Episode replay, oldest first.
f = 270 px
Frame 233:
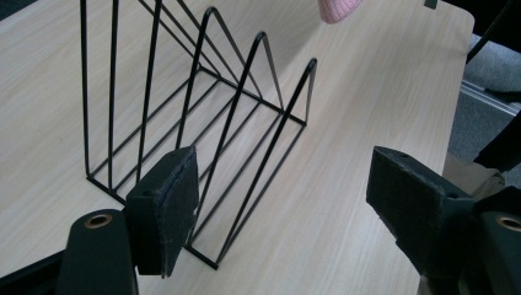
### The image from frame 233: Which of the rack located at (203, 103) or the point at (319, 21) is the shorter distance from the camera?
the rack located at (203, 103)

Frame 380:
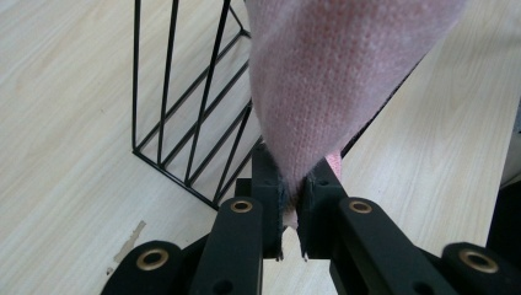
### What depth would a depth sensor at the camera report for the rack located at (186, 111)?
~286 mm

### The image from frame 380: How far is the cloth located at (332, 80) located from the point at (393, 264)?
~45 mm

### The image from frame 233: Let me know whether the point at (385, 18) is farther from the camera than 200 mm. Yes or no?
yes

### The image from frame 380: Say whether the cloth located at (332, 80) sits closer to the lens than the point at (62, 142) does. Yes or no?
yes

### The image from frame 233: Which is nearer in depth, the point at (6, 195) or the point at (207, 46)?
the point at (6, 195)

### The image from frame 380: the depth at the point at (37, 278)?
~222 mm

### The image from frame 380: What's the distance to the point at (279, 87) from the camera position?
~78 mm

